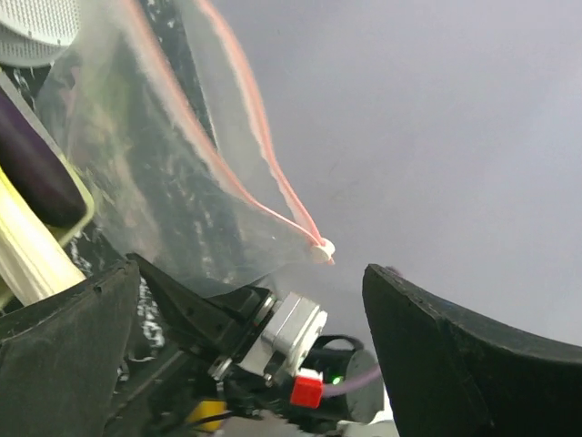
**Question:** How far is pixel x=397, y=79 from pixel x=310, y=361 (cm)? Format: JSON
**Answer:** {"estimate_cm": 47.5}

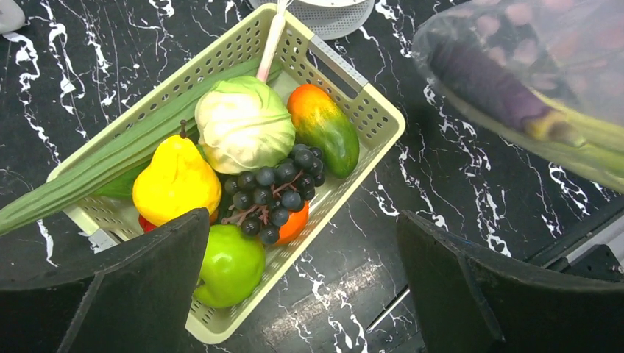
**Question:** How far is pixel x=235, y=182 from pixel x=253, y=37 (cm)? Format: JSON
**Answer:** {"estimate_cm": 18.3}

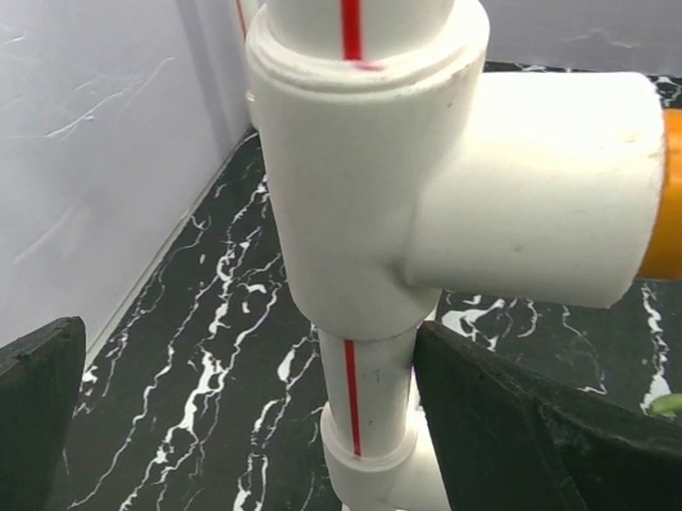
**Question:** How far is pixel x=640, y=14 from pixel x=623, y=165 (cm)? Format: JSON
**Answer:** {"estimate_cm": 54.8}

